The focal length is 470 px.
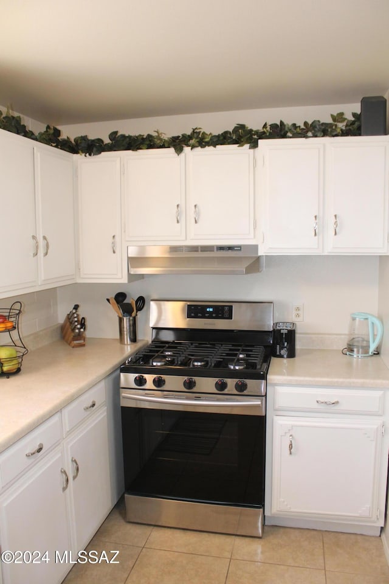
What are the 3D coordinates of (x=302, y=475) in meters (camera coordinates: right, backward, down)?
(0.60, -2.59, 1.02)

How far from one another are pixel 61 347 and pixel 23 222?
102 centimetres

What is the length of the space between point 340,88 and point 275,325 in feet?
4.78

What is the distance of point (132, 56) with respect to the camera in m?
2.18

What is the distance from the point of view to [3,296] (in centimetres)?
229

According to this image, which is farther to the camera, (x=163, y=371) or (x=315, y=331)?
(x=315, y=331)

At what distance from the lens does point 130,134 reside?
3.24m

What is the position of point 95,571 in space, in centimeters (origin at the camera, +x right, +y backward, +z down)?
(-50, -233, 140)

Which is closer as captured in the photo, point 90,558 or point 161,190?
point 90,558

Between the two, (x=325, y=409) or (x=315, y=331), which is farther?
(x=315, y=331)

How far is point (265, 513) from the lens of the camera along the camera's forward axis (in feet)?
8.72

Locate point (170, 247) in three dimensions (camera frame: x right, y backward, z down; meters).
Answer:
(-0.15, -2.89, -0.27)

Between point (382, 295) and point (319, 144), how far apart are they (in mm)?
1003

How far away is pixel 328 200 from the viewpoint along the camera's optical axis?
105 inches

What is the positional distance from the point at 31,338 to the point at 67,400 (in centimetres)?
104

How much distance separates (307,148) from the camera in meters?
2.65

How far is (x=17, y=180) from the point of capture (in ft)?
7.79

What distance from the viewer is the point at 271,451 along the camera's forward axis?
2.61 m

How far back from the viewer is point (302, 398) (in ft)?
8.34

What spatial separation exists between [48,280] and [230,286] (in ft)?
3.92

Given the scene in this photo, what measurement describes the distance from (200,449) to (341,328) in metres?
1.23
